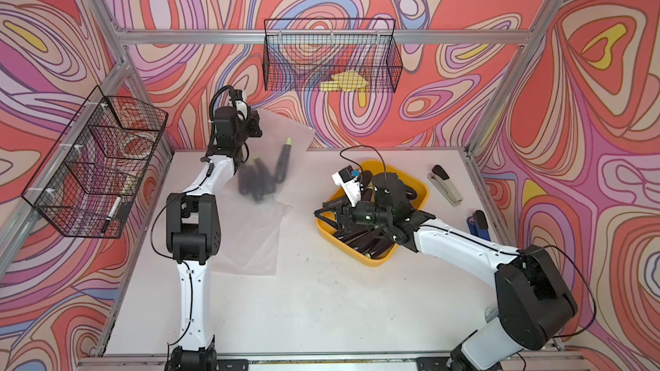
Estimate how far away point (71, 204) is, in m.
0.716
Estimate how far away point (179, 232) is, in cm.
61.8
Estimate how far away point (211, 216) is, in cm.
61.0
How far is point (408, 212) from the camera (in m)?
0.697
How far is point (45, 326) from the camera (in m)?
0.678
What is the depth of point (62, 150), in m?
0.708
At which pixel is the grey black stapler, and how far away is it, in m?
(437, 177), 1.104 m
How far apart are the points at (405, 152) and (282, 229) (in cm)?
59.4
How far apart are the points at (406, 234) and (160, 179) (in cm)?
94.0
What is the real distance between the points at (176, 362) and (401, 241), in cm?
52.2
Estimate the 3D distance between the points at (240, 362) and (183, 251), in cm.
34.4
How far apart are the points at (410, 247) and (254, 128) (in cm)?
54.6
